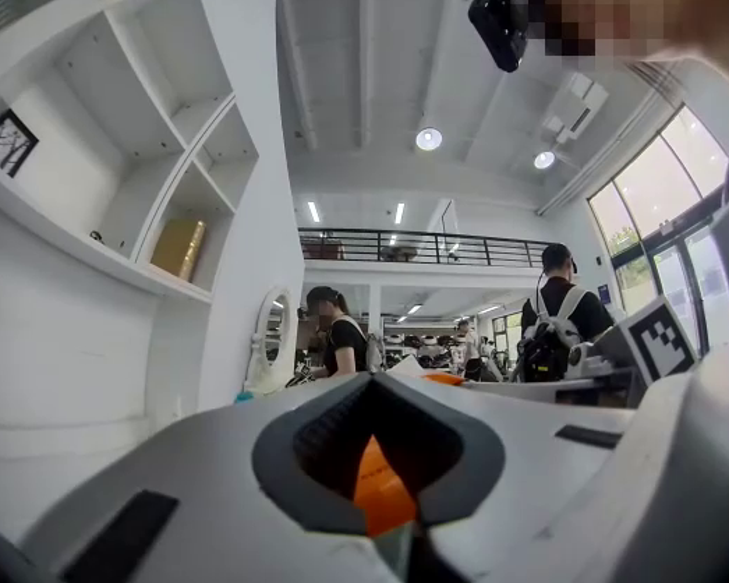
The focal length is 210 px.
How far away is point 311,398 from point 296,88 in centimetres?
507.8

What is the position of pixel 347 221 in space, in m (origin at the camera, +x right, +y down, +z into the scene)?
(-0.487, -2.075, 5.917)

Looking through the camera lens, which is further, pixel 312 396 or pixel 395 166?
pixel 395 166

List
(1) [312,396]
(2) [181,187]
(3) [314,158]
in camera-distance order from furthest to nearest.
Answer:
(3) [314,158] → (2) [181,187] → (1) [312,396]

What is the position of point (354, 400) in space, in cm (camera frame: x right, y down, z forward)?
(-0.4, 5.3, 9.6)

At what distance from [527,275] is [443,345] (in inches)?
115.59

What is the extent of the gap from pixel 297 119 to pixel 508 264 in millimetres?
6140

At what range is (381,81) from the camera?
296.1 centimetres

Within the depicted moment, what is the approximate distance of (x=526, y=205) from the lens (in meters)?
5.03

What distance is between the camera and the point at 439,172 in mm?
5118

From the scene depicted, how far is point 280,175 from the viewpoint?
1.45 metres

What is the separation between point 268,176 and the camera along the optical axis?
124.7cm

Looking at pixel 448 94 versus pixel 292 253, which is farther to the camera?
pixel 448 94

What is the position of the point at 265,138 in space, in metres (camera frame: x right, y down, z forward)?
(-0.660, -1.009, 1.099)

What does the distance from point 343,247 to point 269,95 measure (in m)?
3.83

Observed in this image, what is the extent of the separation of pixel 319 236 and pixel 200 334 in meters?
4.66

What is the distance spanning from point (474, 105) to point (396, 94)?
1744mm

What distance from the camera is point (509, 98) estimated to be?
282.8cm

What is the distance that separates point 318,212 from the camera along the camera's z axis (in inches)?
222.25

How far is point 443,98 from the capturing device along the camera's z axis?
3.19m

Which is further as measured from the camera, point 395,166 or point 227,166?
point 395,166

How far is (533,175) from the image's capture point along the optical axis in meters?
4.75

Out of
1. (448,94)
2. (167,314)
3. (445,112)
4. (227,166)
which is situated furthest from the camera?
(445,112)
